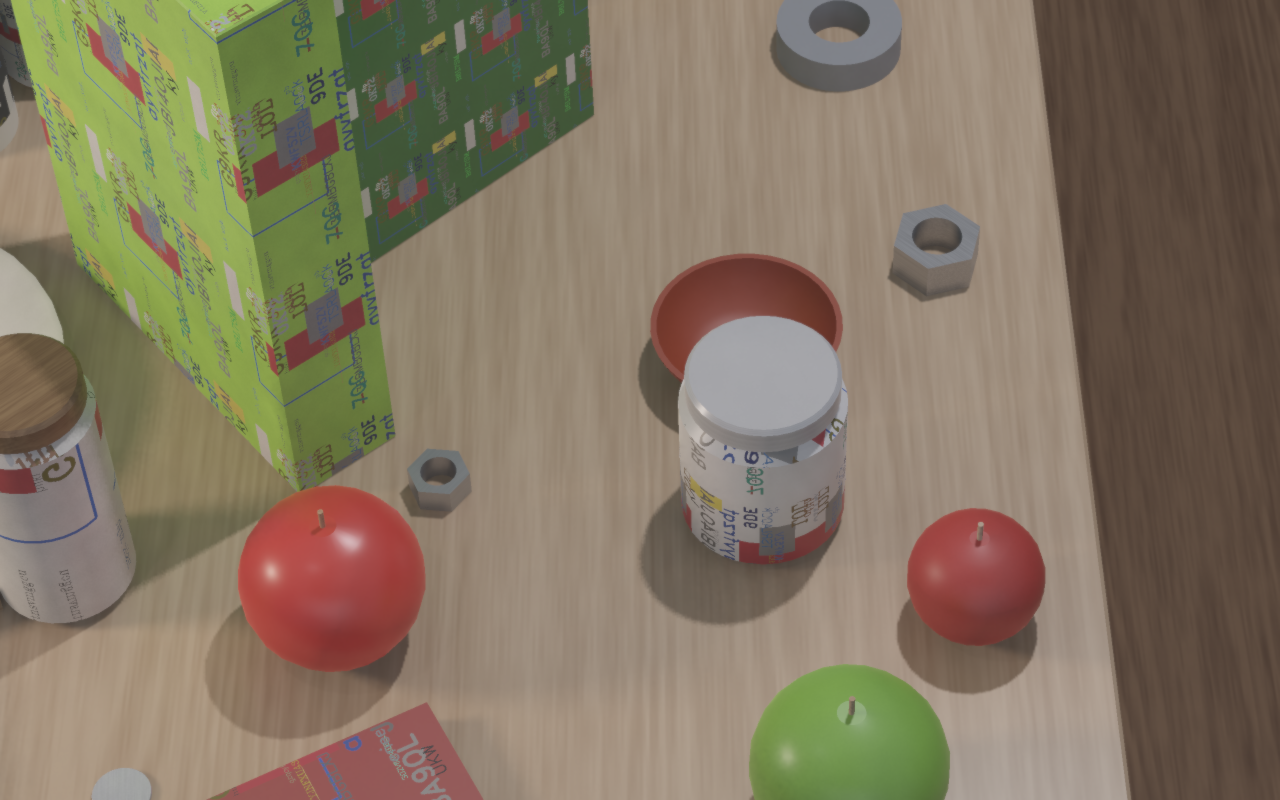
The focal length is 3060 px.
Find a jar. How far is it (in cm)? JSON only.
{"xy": [762, 440], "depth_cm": 132.6}
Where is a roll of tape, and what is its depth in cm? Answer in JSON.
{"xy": [838, 57], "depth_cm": 158.0}
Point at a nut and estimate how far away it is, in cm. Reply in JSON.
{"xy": [436, 467], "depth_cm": 143.1}
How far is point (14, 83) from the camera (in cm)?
161.3
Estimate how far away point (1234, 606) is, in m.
2.45
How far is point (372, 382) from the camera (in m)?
1.41
